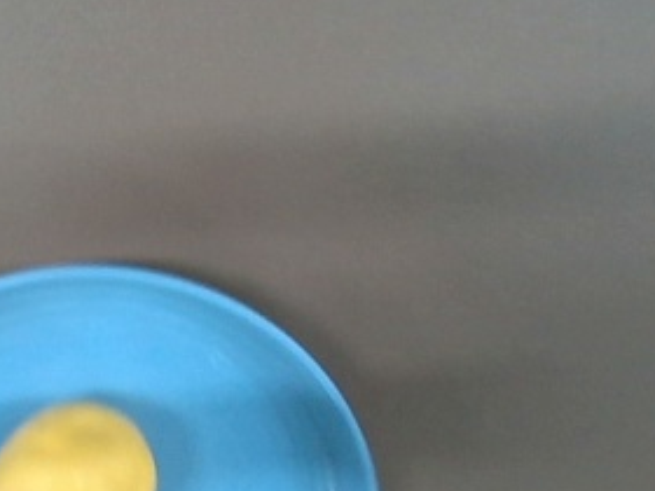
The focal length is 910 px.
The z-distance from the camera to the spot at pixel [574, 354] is 13.5 in.
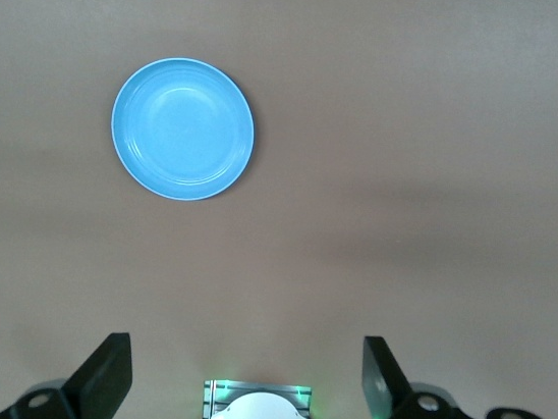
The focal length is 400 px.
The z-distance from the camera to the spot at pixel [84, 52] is 21.1 in.
